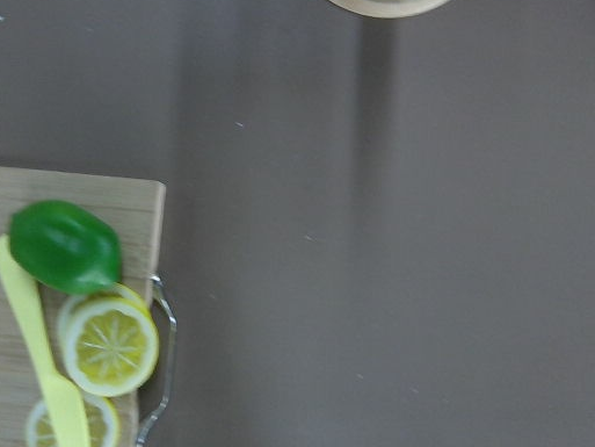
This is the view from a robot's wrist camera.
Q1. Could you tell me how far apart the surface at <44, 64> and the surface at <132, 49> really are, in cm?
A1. approx 6.2 centimeters

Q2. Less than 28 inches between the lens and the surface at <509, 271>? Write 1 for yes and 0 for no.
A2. 1

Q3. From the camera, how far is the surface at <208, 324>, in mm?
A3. The camera is 368 millimeters from the surface at <208, 324>.

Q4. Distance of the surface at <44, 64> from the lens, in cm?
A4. It's roughly 35.9 centimeters from the lens.

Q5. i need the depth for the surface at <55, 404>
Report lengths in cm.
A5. Roughly 33.9 centimeters from the viewpoint.

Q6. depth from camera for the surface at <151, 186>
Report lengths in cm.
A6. 34.9 centimeters from the camera.

